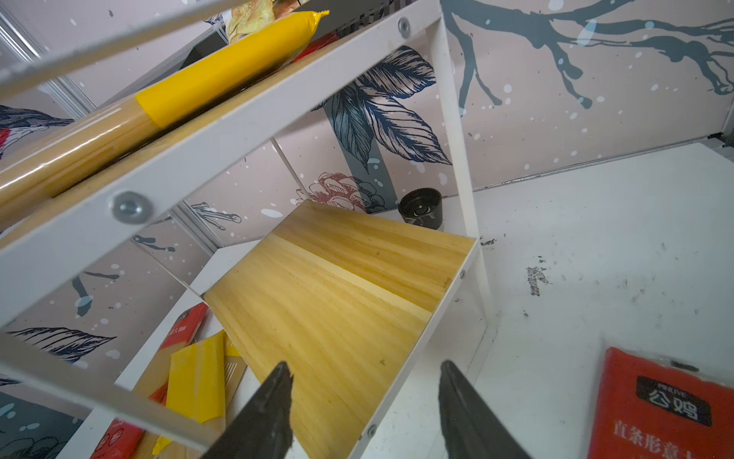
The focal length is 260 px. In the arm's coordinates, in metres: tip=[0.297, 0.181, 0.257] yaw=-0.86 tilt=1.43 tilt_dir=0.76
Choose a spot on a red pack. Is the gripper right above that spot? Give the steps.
Red pack: at (663, 413)
Spot straight below the gripper: below the picture
Offset right in the picture ≈ 0.177 m
Offset up in the picture ≈ 0.035 m
Picture right, in the arm's axes = (cos(yaw), sin(yaw)) = (cos(-0.86), sin(-0.86)) = (0.652, -0.758)
Picture up, in the arm's axes = (-sin(yaw), cos(yaw)) = (0.758, 0.652)
Move = offset right * picture right + offset up * picture up = 0.177 * (0.652, -0.758) + 0.035 * (0.758, 0.652) = (0.142, -0.111) m
Goal = tip + move = (0.297, 0.181) + (0.142, -0.111) = (0.439, 0.070) m
Distance to move = sqrt(0.142^2 + (-0.111)^2) = 0.180 m
Lined up (within 0.02 m)? 0.180 >= 0.02, so no
